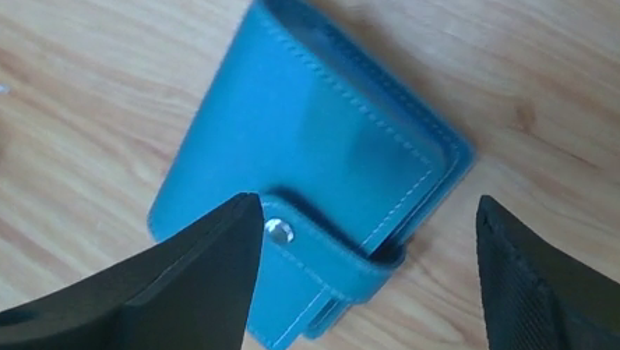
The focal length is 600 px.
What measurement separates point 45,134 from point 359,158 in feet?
0.570

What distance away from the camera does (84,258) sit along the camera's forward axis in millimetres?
303

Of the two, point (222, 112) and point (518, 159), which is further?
point (222, 112)

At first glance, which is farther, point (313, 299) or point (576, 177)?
point (313, 299)

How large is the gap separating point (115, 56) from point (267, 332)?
0.384 ft

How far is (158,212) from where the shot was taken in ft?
0.740

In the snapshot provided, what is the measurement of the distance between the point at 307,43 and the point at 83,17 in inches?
4.50

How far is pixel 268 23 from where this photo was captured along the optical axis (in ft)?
0.545

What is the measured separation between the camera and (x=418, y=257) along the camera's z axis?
19.1cm

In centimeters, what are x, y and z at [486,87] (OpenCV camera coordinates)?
(4.8, -2.4, 15.6)

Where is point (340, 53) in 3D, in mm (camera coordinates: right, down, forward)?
(9, -34, 165)

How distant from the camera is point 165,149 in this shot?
0.240m

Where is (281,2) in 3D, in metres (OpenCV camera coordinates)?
(-0.008, -0.049, 0.169)

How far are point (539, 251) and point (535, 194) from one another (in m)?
0.064

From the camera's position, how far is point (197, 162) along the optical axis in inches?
8.07

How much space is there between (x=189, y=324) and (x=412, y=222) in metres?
0.088

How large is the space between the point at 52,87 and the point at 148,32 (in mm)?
68

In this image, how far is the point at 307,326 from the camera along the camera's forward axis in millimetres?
207

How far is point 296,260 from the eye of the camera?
0.626 feet

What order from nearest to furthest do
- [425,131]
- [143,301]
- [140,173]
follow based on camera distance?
1. [143,301]
2. [425,131]
3. [140,173]

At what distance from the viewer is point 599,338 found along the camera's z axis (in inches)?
2.35

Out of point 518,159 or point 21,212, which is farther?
point 21,212

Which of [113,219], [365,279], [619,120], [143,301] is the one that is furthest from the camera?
[113,219]
